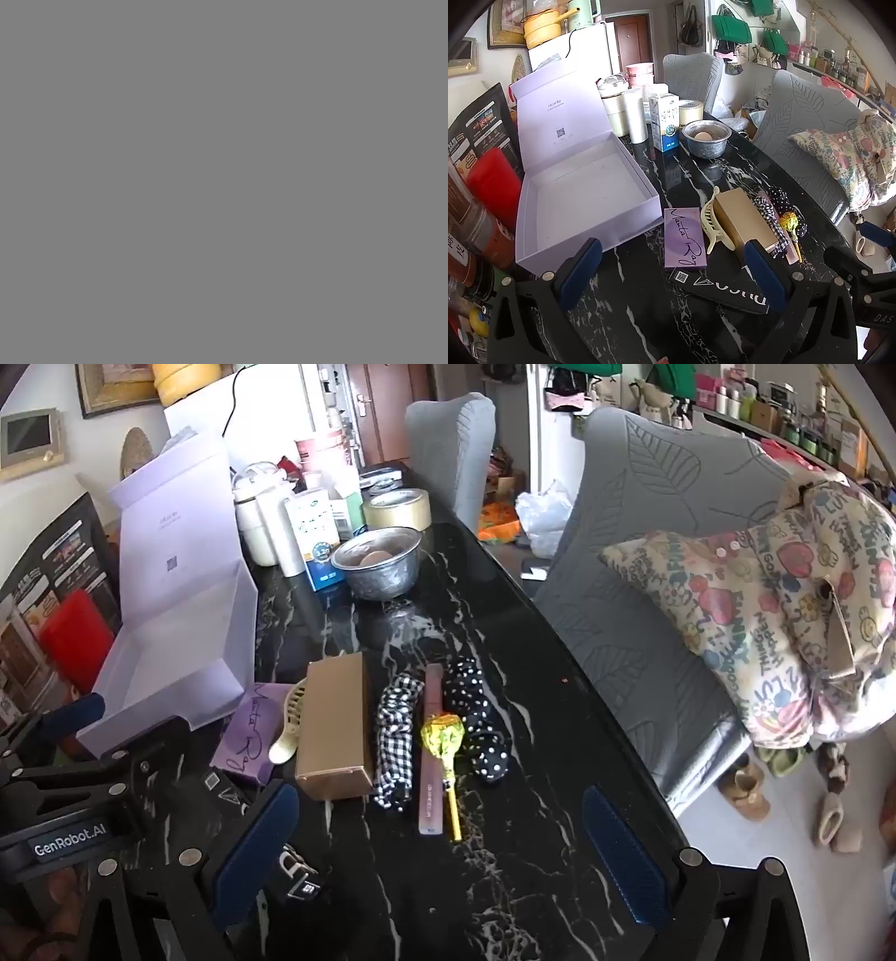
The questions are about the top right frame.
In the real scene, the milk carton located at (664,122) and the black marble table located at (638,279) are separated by 11.1 in, point to point.
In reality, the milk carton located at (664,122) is 2.3 in wide.
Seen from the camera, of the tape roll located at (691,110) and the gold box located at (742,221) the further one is the tape roll.
